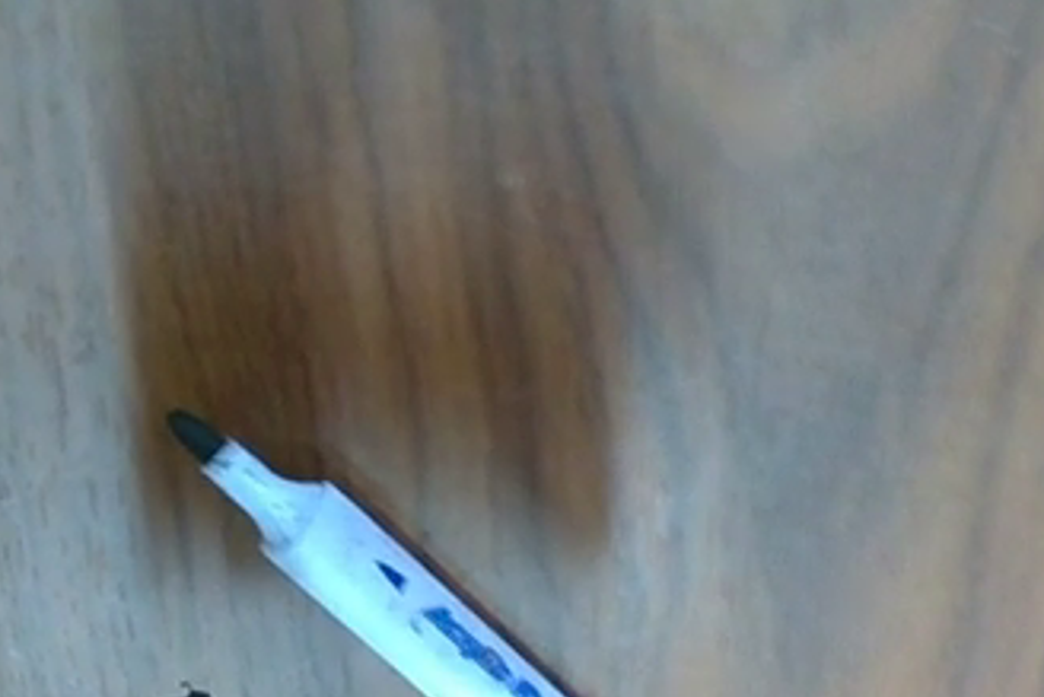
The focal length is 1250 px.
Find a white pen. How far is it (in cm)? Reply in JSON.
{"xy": [440, 654], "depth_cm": 16.7}
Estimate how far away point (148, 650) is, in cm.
17.2
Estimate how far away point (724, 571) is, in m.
0.18
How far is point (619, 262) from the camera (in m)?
0.16
